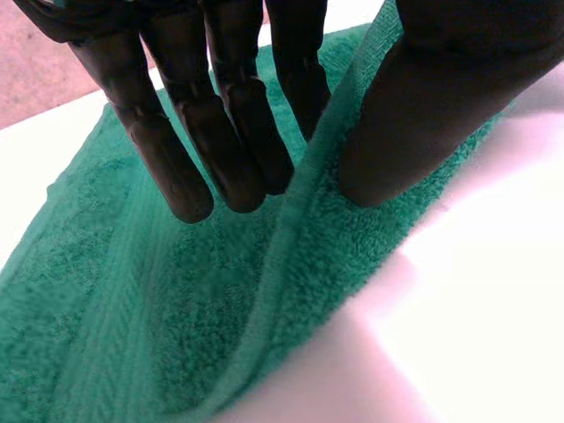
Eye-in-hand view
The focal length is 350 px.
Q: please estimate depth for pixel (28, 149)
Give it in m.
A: 0.382 m
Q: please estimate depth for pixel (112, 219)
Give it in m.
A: 0.186 m
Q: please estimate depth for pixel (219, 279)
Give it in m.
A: 0.138 m
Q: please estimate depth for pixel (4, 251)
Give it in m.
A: 0.206 m
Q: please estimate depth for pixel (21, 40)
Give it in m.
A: 0.512 m
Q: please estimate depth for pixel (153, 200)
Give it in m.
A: 0.190 m
